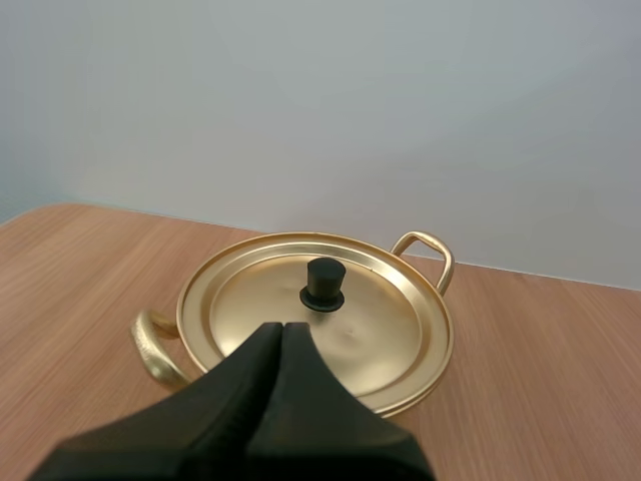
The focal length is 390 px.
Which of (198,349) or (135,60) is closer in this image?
(198,349)

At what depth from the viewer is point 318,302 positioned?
0.761 feet

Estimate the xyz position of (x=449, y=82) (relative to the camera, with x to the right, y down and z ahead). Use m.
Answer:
(0.108, -0.140, 0.345)

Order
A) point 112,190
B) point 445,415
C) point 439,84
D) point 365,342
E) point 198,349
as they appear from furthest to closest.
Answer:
point 112,190, point 439,84, point 445,415, point 365,342, point 198,349

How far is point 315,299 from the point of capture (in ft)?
0.761

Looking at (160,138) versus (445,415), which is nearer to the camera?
(445,415)

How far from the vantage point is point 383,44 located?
334 mm

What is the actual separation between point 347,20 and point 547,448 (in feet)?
1.162

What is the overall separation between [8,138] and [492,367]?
0.533 meters

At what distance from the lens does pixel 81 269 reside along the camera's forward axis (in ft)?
1.152

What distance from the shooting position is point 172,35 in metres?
0.346

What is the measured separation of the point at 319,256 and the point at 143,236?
0.217m

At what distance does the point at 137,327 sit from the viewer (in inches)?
6.83

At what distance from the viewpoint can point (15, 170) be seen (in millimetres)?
440

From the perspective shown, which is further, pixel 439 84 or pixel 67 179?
pixel 67 179

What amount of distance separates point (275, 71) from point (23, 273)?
0.286 metres

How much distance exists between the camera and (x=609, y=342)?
35.5 cm

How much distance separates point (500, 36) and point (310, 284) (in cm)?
26.6

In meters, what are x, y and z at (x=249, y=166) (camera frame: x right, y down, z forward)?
(-0.081, -0.076, 0.408)

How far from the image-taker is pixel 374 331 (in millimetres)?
231

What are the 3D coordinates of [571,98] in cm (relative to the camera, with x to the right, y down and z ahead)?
(21.7, -12.6, 34.3)

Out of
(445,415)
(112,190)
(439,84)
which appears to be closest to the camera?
(445,415)

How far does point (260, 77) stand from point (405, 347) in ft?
0.892
